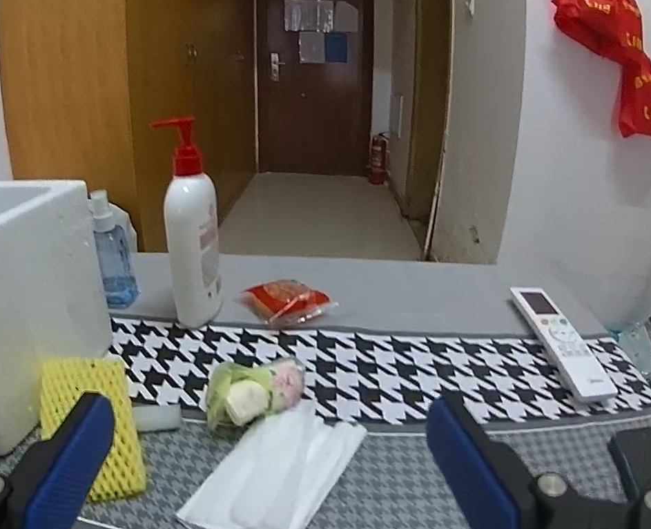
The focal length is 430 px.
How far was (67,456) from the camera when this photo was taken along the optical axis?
2.85 inches

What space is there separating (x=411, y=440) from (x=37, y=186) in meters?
0.362

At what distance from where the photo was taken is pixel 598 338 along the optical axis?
1.356ft

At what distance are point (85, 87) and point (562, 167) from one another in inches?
64.37

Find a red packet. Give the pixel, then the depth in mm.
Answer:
[286, 302], 410 mm

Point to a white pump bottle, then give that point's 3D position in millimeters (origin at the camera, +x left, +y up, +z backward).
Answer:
[192, 239], at (117, 23, -360)

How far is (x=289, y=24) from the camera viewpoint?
332.1 cm

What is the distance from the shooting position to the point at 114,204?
1412 millimetres

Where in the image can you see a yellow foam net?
(123, 455)

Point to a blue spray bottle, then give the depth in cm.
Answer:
(112, 260), 40.2 cm

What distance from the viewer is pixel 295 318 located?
0.404 metres

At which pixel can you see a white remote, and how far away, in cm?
(562,344), 37.0 cm

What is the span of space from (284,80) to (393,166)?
49.12 inches

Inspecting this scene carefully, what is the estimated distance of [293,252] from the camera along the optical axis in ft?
7.818

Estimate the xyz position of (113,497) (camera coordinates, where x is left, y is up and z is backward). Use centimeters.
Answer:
(13.1, -15.0, -21.6)

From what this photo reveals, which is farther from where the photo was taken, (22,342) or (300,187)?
(300,187)

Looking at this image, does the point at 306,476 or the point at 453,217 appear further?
the point at 453,217

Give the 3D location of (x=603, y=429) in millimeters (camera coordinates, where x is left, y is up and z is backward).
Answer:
(-248, -137, -289)

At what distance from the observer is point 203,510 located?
8.40 inches

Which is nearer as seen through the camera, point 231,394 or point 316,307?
point 231,394

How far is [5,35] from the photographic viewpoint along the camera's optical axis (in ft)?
3.563

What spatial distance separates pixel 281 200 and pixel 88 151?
6.376ft
